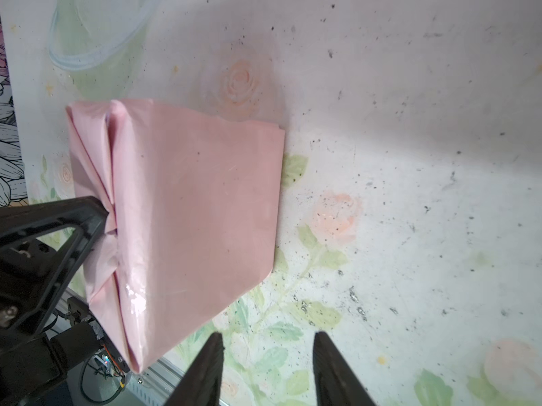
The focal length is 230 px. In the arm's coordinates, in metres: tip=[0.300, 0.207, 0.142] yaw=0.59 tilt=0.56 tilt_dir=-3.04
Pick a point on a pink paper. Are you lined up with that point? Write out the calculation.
Pink paper: at (180, 171)
Where the gripper would land: (335, 244)
Gap right in the image ≈ -0.060 m
Gap up in the image ≈ 0.065 m
Image right, in the arm's axes = (cos(yaw), sin(yaw)) = (cos(0.59), sin(0.59)) = (0.831, 0.556)
Image up, in the arm's axes = (-sin(yaw), cos(yaw)) = (-0.556, 0.831)
Move = gap right * image right + gap up * image up = -0.060 * (0.831, 0.556) + 0.065 * (-0.556, 0.831) = (-0.086, 0.021) m
New position = tip + move = (0.300, 0.207) + (-0.086, 0.021) = (0.214, 0.228) m
Length of the move = sqrt((-0.086)^2 + 0.021^2) = 0.089 m
Lined up (within 0.02 m)? 0.089 >= 0.02, so no
